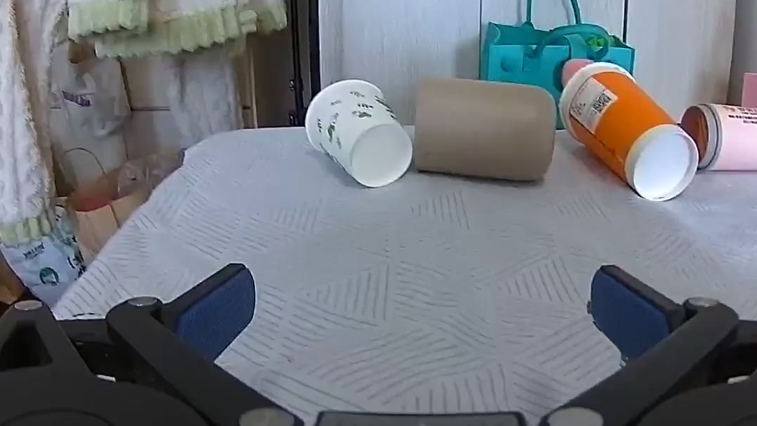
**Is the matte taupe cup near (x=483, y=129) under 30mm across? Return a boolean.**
false

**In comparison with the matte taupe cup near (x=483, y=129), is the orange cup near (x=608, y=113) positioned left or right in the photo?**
right

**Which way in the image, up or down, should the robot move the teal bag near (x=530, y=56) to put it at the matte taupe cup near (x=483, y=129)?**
down

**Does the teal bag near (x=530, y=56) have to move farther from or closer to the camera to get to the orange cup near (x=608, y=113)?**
closer

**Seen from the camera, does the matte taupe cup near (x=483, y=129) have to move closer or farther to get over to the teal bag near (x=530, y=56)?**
farther

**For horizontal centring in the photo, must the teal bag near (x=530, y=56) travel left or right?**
left

